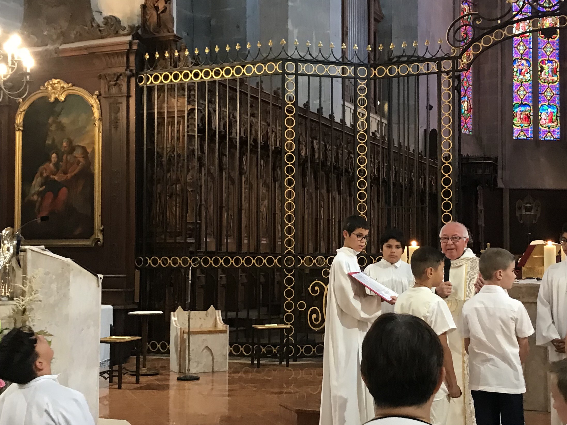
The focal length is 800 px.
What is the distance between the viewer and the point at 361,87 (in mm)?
9584

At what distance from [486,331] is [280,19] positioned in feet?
34.3

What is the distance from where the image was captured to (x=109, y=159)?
1019 cm

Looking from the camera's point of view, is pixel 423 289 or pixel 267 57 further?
pixel 267 57

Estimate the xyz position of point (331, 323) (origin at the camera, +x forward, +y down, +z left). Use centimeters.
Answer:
(551, 77, -33)

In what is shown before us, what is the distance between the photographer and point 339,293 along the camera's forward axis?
5.37 meters

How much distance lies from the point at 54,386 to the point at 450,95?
6.96 metres

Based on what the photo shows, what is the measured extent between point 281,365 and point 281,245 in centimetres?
239

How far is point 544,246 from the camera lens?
6608 millimetres

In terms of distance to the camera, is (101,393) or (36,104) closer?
(101,393)

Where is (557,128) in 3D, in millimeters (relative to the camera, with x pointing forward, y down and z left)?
(21201, -2247, -7302)

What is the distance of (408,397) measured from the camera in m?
1.72

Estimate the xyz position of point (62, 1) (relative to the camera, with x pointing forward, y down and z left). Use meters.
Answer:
(10.87, -2.77, 2.88)

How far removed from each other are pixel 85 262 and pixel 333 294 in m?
5.55

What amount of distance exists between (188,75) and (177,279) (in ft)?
8.22

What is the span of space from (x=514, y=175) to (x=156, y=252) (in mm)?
13014

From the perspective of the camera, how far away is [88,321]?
6.05m

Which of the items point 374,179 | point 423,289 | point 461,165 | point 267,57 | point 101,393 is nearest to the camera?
point 423,289

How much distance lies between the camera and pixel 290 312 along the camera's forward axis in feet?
31.5

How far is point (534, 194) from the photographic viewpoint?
776 inches

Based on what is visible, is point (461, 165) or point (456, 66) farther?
point (461, 165)

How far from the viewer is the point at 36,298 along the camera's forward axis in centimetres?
543

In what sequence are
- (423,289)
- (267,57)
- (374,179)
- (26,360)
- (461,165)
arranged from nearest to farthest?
(26,360)
(423,289)
(267,57)
(374,179)
(461,165)
